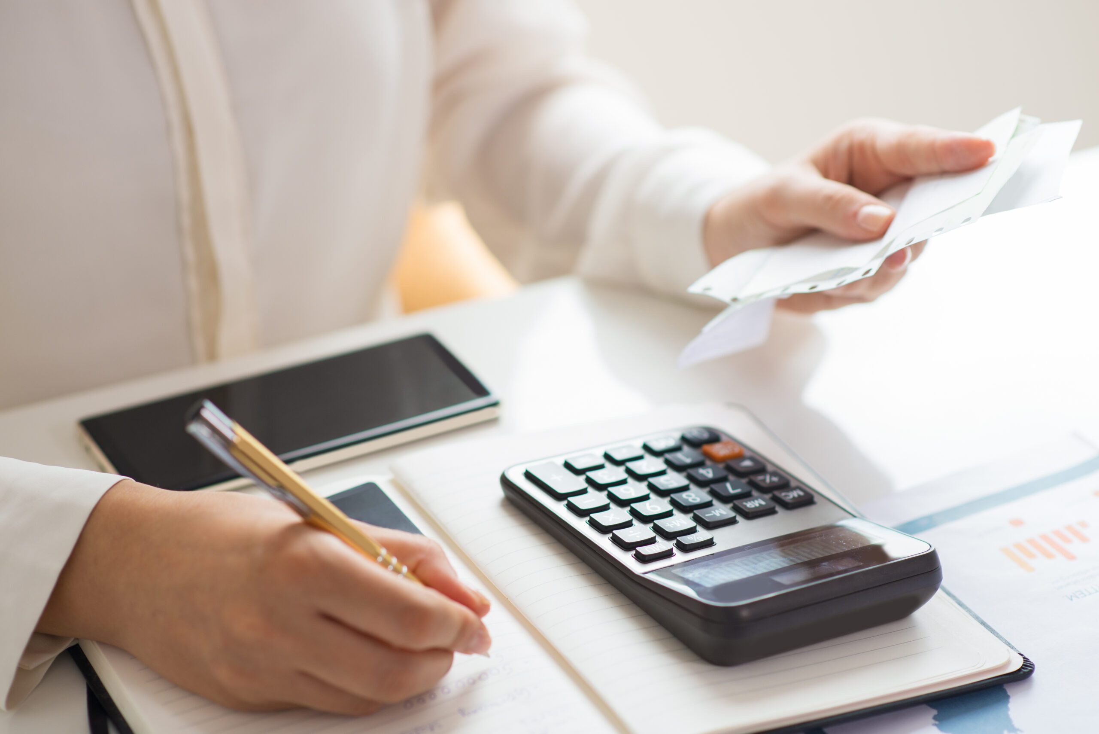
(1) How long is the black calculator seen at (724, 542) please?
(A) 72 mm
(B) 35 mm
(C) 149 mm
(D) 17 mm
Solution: C
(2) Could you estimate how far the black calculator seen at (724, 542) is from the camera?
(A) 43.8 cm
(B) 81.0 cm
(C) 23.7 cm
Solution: A
